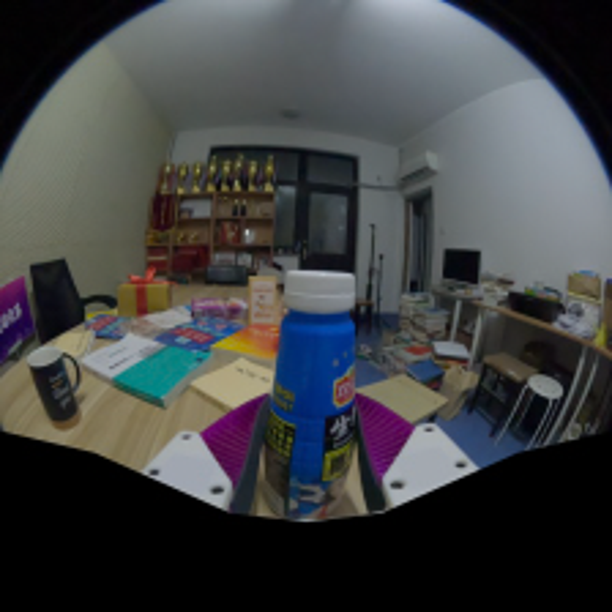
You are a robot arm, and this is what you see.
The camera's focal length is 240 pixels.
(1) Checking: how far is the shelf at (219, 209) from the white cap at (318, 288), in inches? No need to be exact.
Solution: 132 in
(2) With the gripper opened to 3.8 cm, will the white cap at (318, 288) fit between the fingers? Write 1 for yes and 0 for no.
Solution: 1
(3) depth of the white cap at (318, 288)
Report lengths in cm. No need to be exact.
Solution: 11 cm
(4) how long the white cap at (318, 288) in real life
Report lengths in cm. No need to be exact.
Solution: 3 cm
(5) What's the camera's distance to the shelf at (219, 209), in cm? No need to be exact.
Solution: 294 cm
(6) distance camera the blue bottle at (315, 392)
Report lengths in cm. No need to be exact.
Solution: 11 cm
